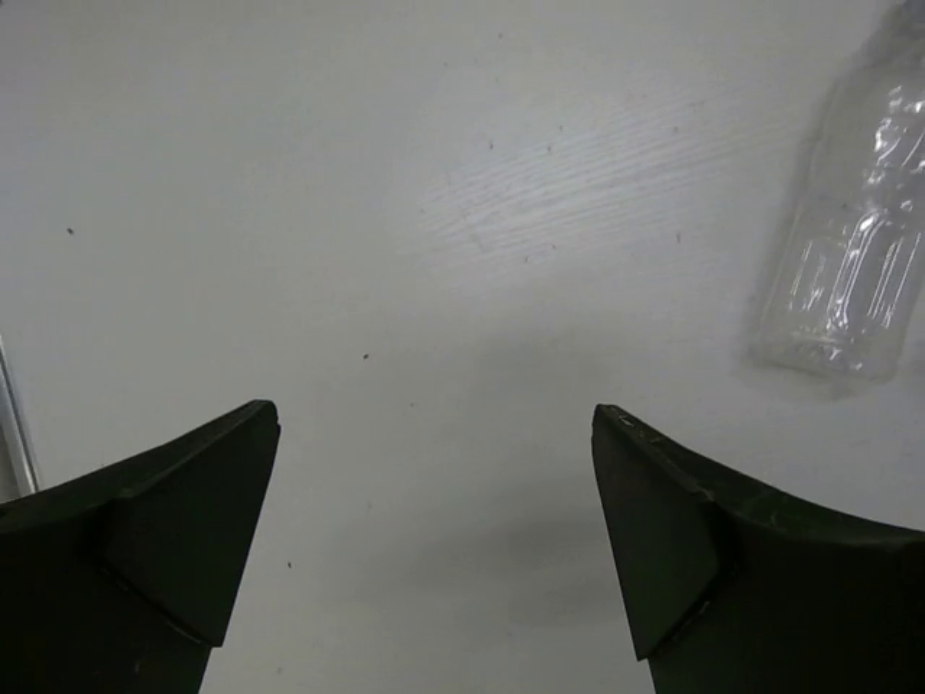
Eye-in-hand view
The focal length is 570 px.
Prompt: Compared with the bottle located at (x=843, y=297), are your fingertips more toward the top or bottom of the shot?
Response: bottom

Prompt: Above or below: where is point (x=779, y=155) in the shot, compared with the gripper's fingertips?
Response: above

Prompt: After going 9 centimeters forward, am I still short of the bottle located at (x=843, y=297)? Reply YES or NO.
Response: YES

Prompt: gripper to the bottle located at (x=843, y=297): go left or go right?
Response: right

